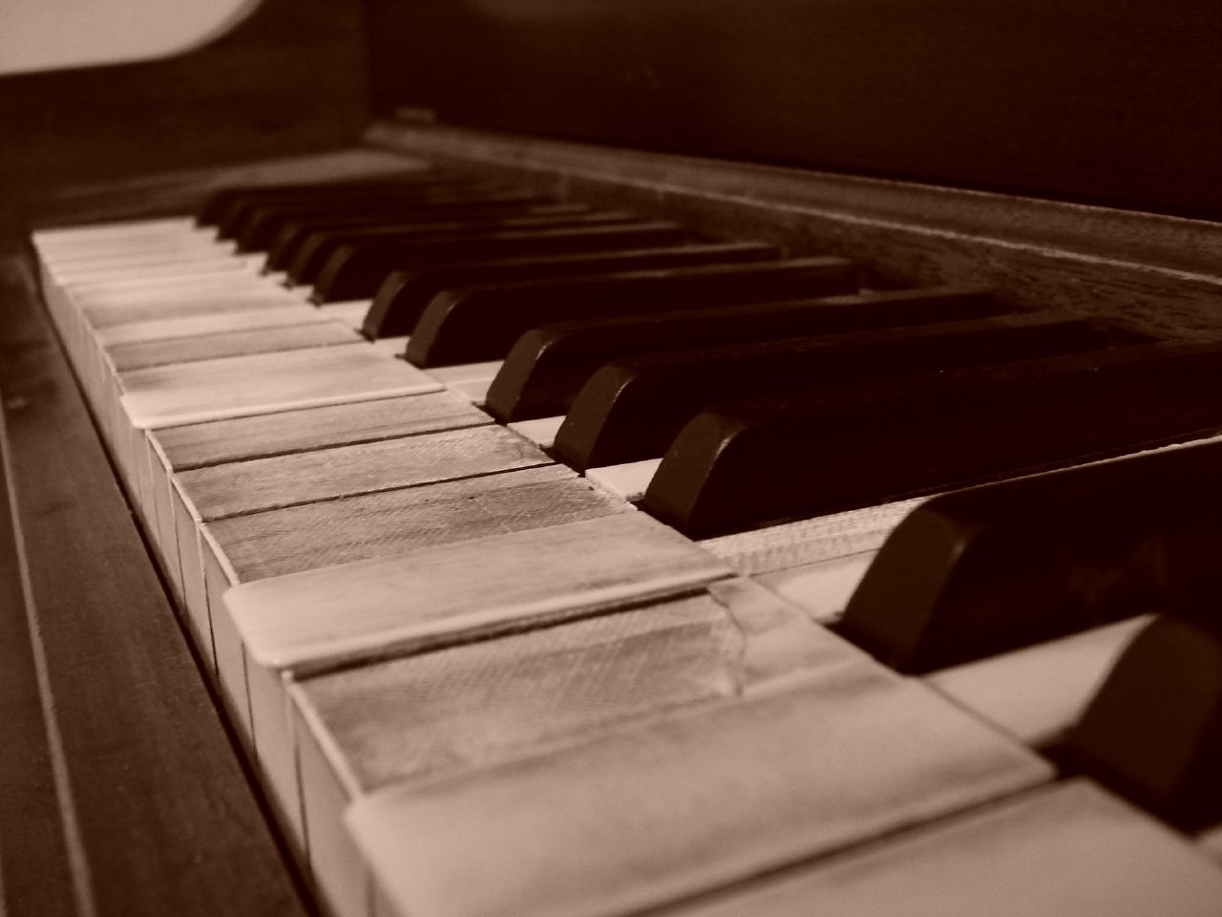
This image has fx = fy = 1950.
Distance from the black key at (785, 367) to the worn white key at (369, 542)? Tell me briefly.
Straight line: 70 mm.
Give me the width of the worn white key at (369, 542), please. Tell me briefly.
About 18 mm.
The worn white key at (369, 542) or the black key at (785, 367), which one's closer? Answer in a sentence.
The worn white key is closer to the camera.
